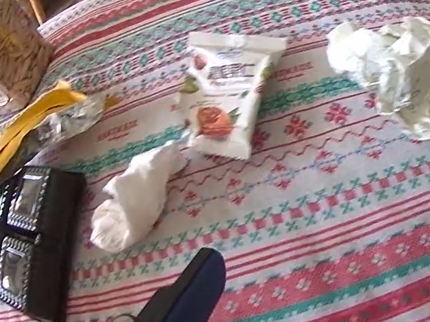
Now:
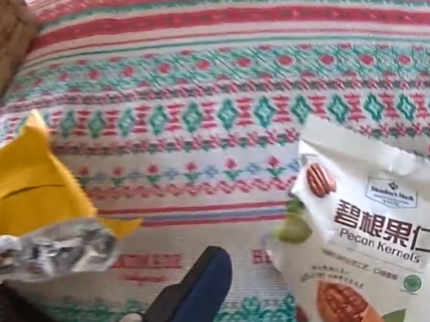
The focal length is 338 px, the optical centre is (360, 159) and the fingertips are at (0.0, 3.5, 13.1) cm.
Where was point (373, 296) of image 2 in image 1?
[225, 106]
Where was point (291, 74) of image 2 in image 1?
[193, 26]
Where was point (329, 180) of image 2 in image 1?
[204, 59]
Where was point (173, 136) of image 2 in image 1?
[134, 71]
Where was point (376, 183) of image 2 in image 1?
[222, 50]
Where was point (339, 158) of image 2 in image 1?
[208, 47]
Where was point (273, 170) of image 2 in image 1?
[182, 69]
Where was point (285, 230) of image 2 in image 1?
[184, 88]
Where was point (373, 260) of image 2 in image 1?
[227, 91]
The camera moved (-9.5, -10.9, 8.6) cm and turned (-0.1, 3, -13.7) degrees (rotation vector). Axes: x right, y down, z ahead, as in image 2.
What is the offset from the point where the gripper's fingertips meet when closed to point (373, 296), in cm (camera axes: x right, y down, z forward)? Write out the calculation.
In image 1: (225, 106)
Lens distortion: too large to triangulate
Depth by eye ≈ 12.0 cm
Right of the camera ≈ 0.5 cm
Down from the camera ≈ 5.2 cm
From the fingertips = (right, down, depth) - fingertips = (0.5, 5.2, 12.0) - (0.0, 3.5, 13.1) = (0.5, 1.7, -1.1) cm
Is that point where the fingertips would close? maybe
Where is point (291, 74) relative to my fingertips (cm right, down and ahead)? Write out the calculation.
In image 1: (193, 26)
Lens distortion: too large to triangulate
Depth by eye ≈ 16.3 cm
Right of the camera ≈ -3.5 cm
Down from the camera ≈ -4.2 cm
From the fingertips = (right, down, depth) - fingertips = (-3.5, -4.2, 16.3) - (0.0, 3.5, 13.1) = (-3.5, -7.7, 3.2) cm
Is that point where the fingertips would close? no
